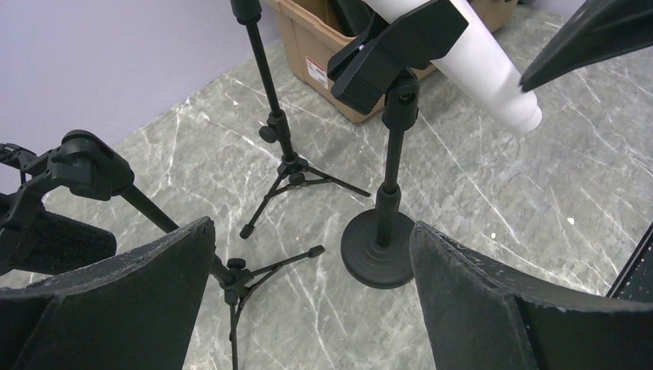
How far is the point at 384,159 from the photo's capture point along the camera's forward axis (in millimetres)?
521

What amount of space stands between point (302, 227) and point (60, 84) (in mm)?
423

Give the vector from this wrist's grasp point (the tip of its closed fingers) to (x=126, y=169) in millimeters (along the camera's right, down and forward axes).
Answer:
(-111, -28, 44)

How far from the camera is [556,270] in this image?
40.9 cm

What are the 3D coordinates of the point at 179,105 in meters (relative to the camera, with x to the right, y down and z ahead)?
(-0.282, -0.157, 0.636)

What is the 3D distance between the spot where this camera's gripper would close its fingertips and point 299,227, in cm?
32.9

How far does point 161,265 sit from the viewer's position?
0.101 meters

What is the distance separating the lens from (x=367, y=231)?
0.443m

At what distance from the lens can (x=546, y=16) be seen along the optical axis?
67.2 cm

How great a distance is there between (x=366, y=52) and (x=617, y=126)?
0.544 m

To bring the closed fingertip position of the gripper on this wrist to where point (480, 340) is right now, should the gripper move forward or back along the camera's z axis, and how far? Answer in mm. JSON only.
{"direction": "back", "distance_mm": 66}

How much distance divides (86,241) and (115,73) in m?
0.418

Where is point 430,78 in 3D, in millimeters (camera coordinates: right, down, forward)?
(193, -200, 608)

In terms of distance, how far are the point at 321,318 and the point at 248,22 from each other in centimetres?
33.0

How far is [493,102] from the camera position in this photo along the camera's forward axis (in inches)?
8.49

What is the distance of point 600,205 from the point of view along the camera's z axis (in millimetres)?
448

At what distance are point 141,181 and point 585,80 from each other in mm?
776

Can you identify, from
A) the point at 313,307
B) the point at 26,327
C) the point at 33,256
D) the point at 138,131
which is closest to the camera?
the point at 26,327

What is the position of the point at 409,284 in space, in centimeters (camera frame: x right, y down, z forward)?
(10.5, 12.2, 41.8)

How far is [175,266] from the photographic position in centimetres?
11.0

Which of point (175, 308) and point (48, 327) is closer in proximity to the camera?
point (48, 327)

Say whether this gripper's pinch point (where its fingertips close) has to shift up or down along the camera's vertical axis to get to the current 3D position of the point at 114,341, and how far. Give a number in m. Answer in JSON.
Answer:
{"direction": "down", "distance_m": 0.020}

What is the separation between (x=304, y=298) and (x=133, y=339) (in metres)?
0.350

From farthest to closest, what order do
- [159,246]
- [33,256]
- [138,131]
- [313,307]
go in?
[138,131]
[313,307]
[33,256]
[159,246]

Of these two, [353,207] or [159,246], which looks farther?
[353,207]

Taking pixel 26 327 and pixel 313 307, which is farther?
pixel 313 307

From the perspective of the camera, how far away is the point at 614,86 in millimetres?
556
